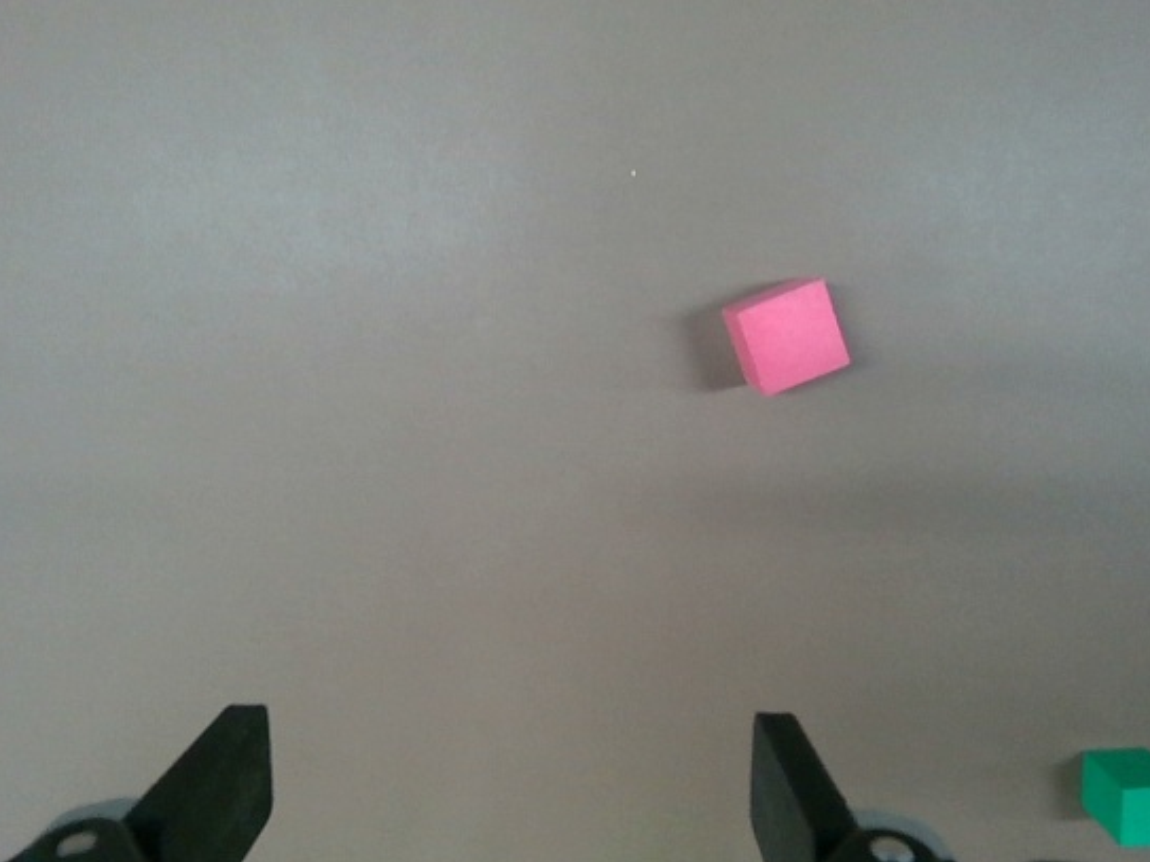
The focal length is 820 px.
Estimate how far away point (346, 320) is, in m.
0.597
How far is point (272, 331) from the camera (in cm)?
60.0
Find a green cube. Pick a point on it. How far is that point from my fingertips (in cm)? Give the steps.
Where the fingertips would meet: pixel (512, 757), depth ≈ 16.4 cm
Green cube: pixel (1134, 797), depth ≈ 60.4 cm
Forward = object depth − fingertip depth = 60.4 − 16.4 = 44.0 cm
Right of the fingertips ≈ 43.4 cm
Down from the fingertips ≈ 19.8 cm
Distance = √(forward² + right² + down²) = √(44.0² + 43.4² + 19.8²) = 64.9 cm
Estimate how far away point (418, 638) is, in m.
0.649
